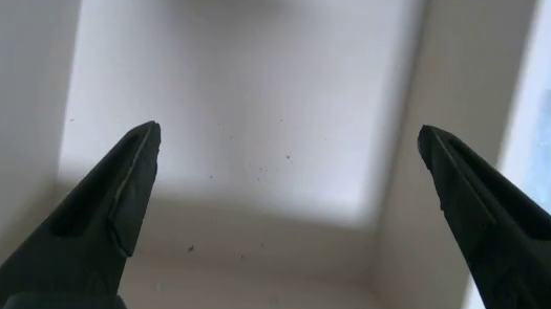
The estimated depth of pixel [92, 200] from the camera is 3 inches.
As far as I can tell, pixel [342, 142] is 13 inches from the camera.
Pixel [404, 91] appears at a camera distance of 13 inches.
